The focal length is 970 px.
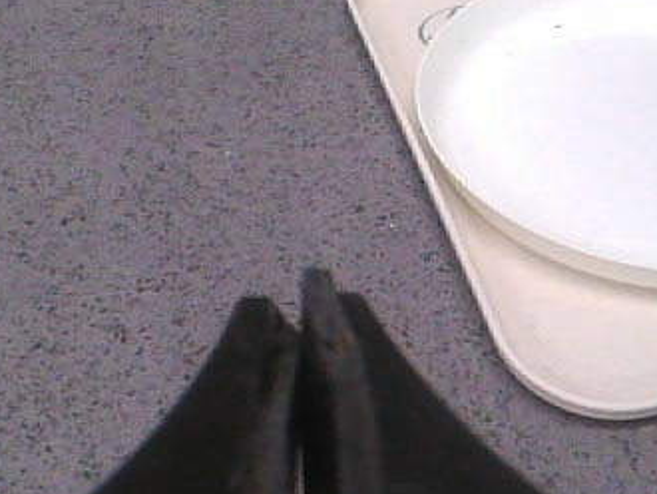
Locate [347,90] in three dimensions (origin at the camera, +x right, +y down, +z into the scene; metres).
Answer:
(0.008, -0.068, 0.424)

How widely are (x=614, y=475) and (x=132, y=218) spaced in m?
0.193

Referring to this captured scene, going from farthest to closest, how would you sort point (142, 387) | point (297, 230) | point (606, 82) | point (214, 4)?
point (214, 4), point (606, 82), point (297, 230), point (142, 387)

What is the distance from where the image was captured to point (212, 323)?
342 mm

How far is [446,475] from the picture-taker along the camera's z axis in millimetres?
80

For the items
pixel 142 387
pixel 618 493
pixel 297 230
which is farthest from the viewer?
pixel 297 230

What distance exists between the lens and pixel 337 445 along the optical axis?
0.093 m

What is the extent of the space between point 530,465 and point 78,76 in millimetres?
266

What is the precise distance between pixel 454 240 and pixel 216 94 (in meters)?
0.141

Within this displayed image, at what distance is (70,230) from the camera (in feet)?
1.229

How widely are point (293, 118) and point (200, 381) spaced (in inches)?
12.67

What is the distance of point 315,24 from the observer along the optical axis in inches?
18.08

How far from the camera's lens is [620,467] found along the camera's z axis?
0.976 feet

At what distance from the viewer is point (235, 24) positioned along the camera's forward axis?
1.520 ft

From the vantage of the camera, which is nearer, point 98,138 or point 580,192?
point 580,192

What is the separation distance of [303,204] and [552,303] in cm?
10.1

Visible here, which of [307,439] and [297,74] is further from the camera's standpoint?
[297,74]

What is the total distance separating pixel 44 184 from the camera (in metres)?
0.393

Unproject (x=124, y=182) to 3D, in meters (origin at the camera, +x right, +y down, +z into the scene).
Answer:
(-0.082, -0.026, 0.391)

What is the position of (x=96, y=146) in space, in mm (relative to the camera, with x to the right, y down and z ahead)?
(-98, -42, 407)

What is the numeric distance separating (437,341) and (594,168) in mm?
101

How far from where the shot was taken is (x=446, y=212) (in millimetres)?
352

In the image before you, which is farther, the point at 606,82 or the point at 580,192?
the point at 606,82
